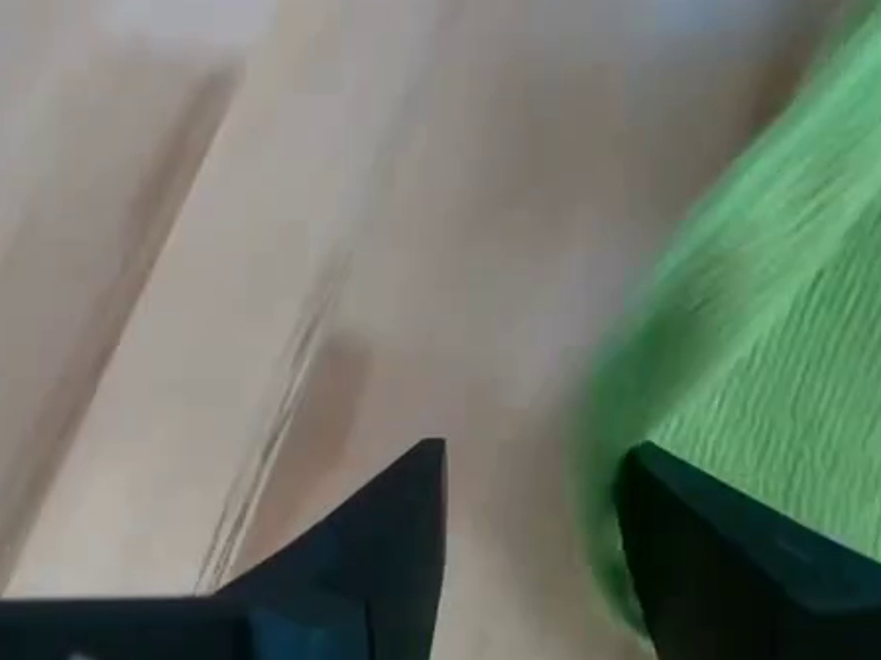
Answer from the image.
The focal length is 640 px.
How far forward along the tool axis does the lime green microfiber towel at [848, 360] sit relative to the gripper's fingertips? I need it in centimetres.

2.9 cm.

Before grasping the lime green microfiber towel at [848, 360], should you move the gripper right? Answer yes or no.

Yes.

